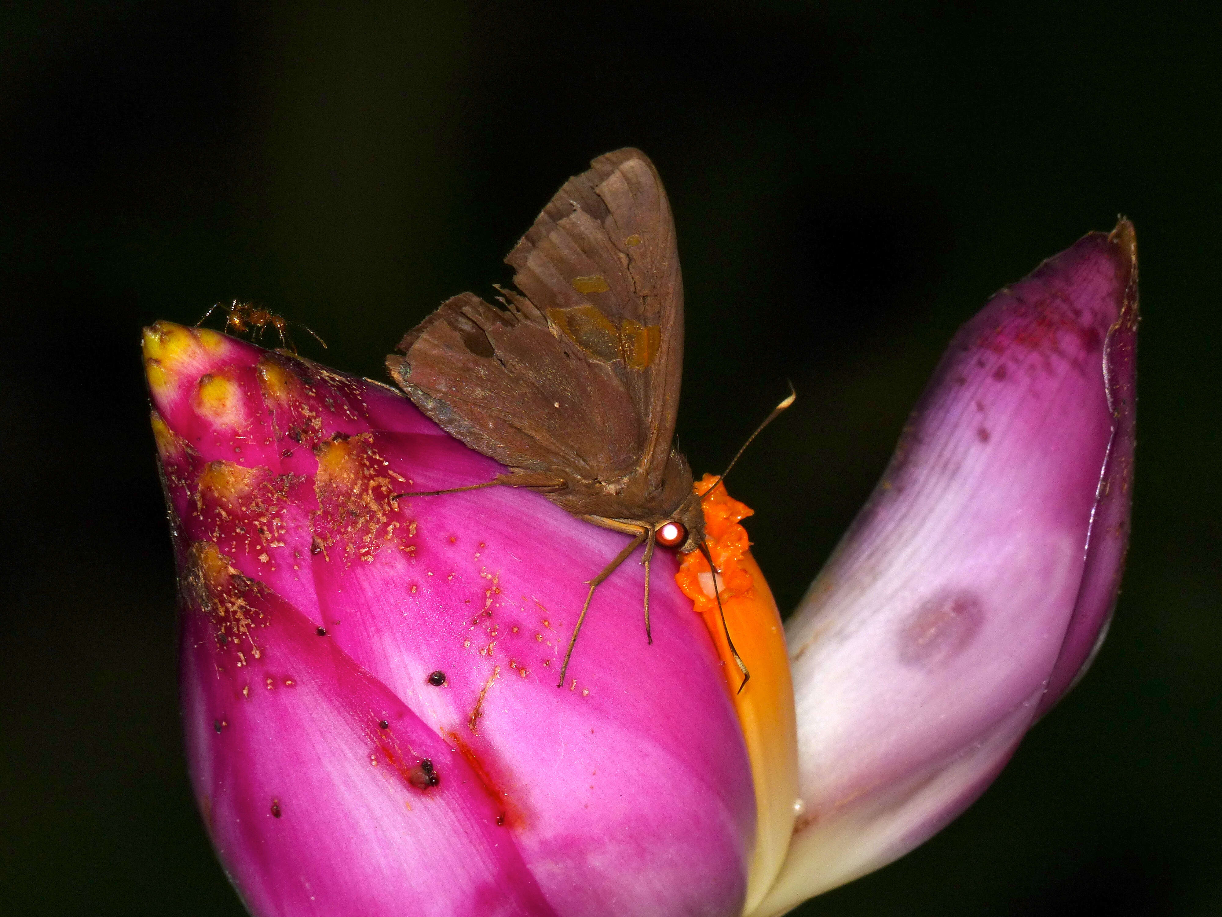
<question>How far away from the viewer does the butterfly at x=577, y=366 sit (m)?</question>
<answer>Around 0.106 meters</answer>
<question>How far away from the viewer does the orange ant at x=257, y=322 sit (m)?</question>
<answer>Around 0.111 meters</answer>
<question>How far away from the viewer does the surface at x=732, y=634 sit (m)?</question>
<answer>Around 0.109 meters</answer>
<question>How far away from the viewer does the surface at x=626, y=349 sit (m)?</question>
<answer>Around 0.105 meters</answer>
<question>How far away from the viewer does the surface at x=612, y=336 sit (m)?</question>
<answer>Around 0.106 meters</answer>
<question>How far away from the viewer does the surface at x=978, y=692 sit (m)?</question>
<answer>Around 0.117 meters</answer>
